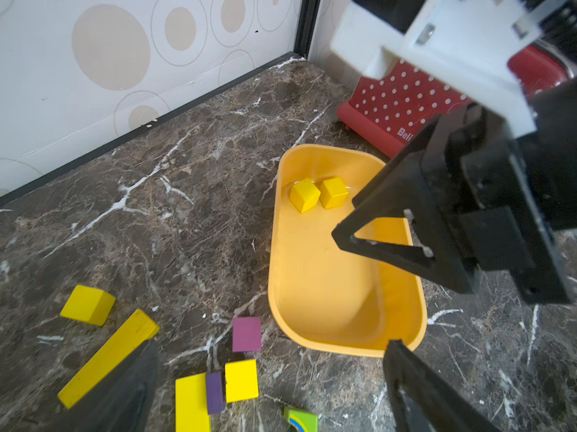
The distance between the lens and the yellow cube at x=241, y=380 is 22.9 cm.
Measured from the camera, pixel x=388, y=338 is 28.0 cm away.
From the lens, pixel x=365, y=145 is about 46.4 cm away.
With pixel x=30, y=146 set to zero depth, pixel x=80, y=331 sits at -7.1 cm.
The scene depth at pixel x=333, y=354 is 28.1 cm.
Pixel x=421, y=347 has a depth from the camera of 30.4 cm.
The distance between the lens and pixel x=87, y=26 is 29.5 cm.
